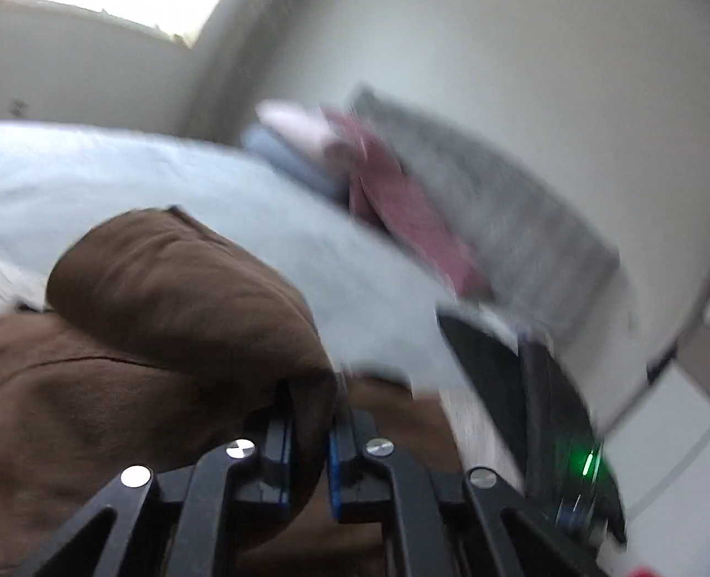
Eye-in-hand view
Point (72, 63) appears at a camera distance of 1.06 m.
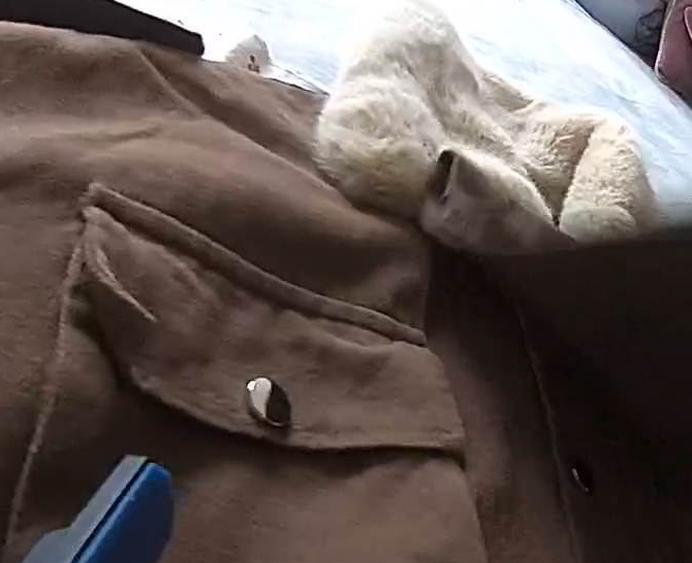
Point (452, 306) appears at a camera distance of 0.24 m.
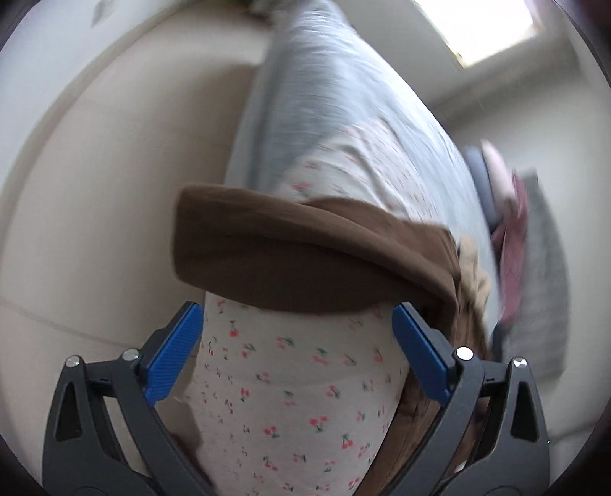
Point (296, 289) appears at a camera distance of 0.17 m.
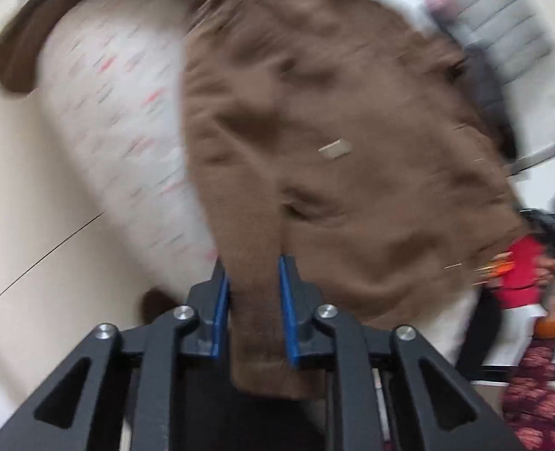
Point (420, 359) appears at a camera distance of 0.06 m.
